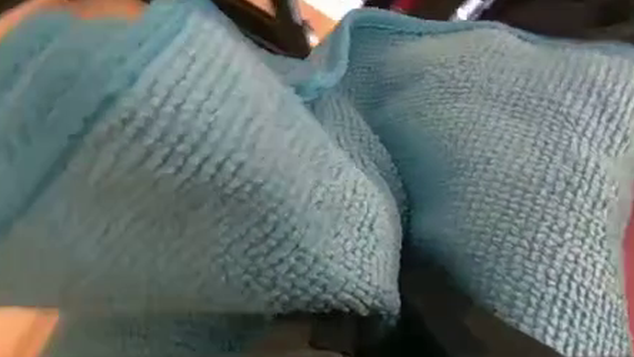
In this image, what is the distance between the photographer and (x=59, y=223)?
6.8cm

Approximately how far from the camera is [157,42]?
6.6 cm

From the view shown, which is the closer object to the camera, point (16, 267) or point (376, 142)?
point (16, 267)

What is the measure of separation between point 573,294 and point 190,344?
63 millimetres

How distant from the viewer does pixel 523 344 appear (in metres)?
0.06

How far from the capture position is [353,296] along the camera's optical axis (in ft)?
0.23

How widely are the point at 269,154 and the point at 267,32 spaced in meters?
0.40

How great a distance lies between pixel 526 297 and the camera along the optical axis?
7.4cm

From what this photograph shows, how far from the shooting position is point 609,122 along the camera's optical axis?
85mm

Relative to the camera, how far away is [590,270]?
7.6cm

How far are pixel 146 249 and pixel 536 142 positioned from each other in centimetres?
6.9

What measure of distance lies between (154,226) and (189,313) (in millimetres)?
16

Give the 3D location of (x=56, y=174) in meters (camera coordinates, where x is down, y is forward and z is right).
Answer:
(0.000, 0.066, -0.037)

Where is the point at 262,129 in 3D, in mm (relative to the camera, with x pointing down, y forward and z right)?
(-8, 71, -8)

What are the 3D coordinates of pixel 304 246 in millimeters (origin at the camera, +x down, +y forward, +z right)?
(10, 71, -2)

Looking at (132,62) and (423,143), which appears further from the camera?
(423,143)

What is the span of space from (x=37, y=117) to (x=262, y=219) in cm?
3.5

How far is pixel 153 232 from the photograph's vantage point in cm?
6.9

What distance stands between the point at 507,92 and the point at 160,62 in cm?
6.4

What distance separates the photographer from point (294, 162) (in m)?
0.07
